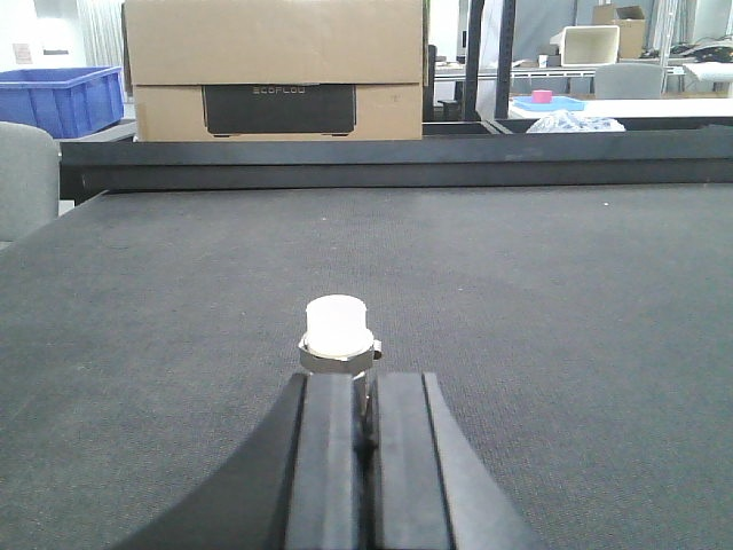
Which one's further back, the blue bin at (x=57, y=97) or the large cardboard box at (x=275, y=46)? the blue bin
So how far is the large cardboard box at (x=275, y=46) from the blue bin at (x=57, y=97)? approximately 0.666 m
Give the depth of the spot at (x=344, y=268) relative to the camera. approximately 0.591 m
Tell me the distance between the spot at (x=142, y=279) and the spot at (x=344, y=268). approximately 0.205 m
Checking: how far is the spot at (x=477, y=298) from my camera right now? approximately 0.517 m
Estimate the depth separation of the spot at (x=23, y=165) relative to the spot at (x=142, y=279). approximately 0.304 m
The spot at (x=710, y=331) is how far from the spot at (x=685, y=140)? approximately 0.580 m
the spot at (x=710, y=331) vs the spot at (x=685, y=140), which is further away the spot at (x=685, y=140)
